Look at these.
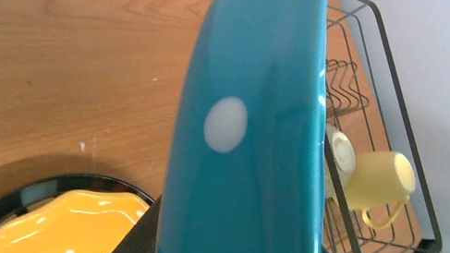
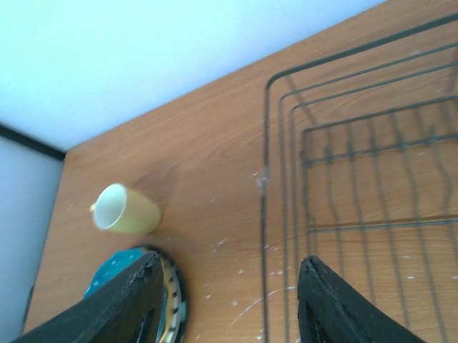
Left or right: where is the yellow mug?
left
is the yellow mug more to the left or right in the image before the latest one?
right
